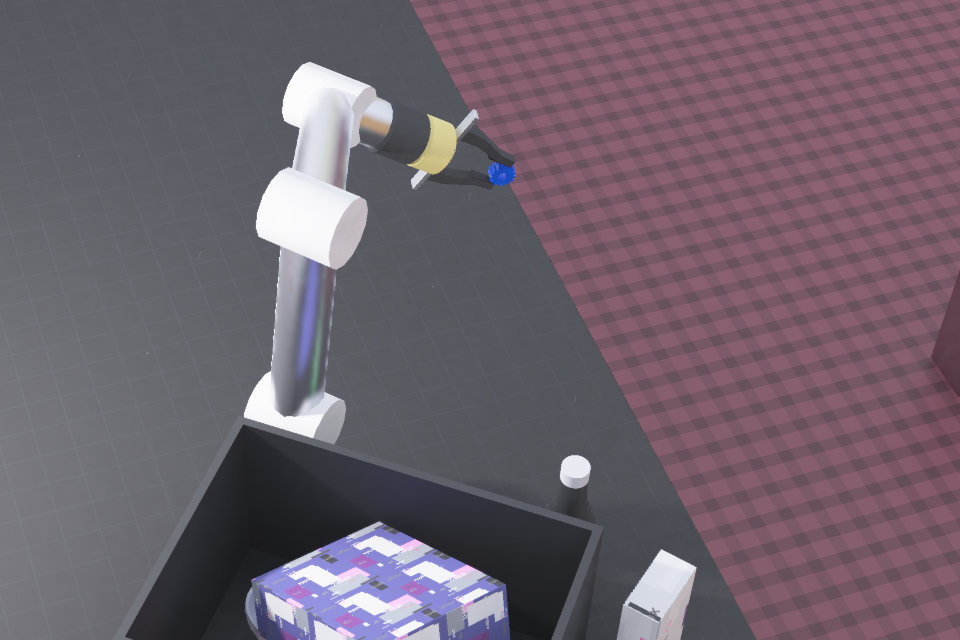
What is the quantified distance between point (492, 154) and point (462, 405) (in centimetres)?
31.2

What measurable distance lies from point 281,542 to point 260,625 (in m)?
0.195

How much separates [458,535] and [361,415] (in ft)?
1.093

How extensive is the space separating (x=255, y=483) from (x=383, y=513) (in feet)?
0.485

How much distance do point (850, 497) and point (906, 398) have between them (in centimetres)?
26.7

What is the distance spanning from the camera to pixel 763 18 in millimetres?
4353

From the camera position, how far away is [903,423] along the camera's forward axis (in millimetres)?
3586

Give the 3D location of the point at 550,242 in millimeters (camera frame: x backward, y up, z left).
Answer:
(-3850, 150, -136)

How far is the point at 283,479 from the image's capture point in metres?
2.126

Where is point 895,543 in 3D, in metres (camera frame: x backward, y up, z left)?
(-3.403, -0.381, -0.709)

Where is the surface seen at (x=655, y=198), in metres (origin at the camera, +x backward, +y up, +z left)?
(-3.949, 0.241, -0.348)

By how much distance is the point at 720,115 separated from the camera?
4128 millimetres

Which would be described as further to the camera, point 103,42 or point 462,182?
point 103,42

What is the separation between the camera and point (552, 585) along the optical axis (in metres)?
2.099

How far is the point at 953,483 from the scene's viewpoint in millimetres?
3499

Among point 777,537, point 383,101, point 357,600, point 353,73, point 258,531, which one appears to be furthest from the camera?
point 777,537

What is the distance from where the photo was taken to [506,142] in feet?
13.244

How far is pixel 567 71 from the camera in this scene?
13.770ft

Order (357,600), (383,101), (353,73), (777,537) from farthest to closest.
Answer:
(777,537), (353,73), (383,101), (357,600)

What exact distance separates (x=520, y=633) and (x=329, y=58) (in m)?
0.994

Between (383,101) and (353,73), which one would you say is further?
(353,73)

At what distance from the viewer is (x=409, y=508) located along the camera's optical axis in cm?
208.7

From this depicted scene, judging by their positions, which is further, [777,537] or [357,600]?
[777,537]
